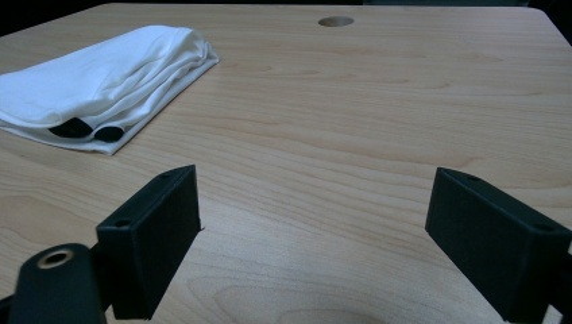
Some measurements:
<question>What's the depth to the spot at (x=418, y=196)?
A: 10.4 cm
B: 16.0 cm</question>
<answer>B: 16.0 cm</answer>
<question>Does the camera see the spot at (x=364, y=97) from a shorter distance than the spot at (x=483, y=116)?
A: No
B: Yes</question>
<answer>A: No</answer>
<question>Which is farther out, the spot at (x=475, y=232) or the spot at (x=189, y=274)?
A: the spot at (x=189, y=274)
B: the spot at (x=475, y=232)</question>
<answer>A: the spot at (x=189, y=274)</answer>
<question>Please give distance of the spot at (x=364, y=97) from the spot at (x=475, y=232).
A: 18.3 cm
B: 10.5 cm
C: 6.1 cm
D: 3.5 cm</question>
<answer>A: 18.3 cm</answer>
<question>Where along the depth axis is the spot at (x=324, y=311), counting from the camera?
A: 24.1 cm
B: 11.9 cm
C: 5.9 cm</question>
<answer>B: 11.9 cm</answer>
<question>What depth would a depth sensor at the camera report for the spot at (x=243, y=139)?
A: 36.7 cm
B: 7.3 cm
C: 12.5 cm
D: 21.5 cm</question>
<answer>D: 21.5 cm</answer>
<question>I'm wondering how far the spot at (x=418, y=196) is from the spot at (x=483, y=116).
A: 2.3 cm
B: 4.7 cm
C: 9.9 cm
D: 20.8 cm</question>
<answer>C: 9.9 cm</answer>
